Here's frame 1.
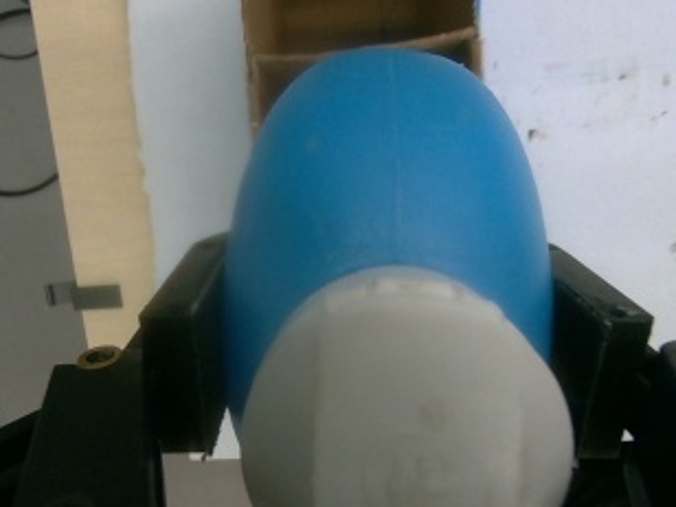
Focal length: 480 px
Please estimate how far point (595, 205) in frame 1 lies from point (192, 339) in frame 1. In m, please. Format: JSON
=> {"estimate_m": 0.371}
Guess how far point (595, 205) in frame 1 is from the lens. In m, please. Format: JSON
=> {"estimate_m": 0.368}
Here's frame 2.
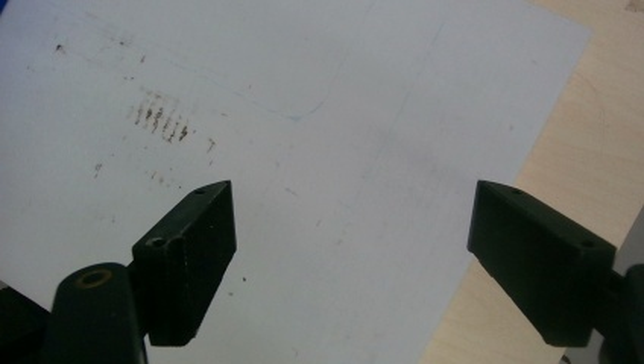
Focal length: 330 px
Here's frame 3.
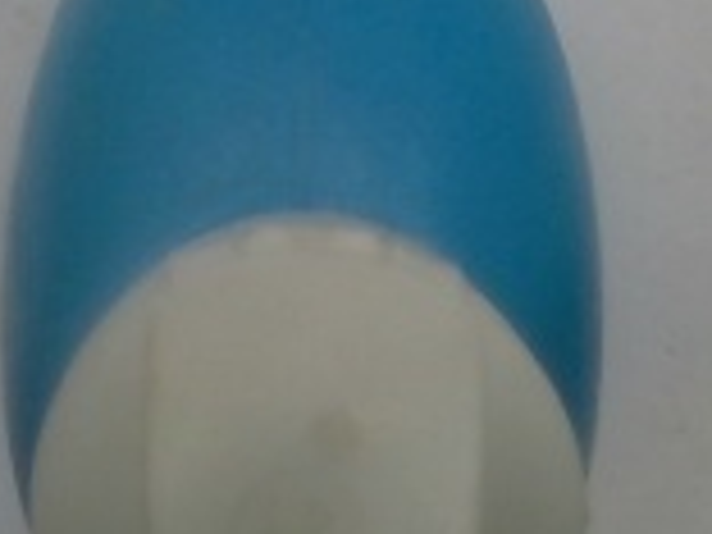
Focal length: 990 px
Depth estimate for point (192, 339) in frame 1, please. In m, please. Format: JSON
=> {"estimate_m": 0.073}
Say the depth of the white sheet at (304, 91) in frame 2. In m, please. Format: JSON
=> {"estimate_m": 0.329}
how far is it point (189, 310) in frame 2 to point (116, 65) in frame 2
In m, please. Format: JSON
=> {"estimate_m": 0.373}
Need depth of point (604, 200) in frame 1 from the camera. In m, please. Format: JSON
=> {"estimate_m": 0.367}
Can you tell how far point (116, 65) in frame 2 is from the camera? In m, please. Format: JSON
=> {"estimate_m": 0.352}
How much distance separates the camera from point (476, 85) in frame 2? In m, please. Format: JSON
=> {"estimate_m": 0.312}
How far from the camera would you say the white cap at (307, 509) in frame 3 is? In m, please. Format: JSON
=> {"estimate_m": 0.051}
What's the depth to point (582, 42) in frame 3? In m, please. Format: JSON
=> {"estimate_m": 0.239}
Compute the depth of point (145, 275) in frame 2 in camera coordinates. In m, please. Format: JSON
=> {"estimate_m": 0.068}
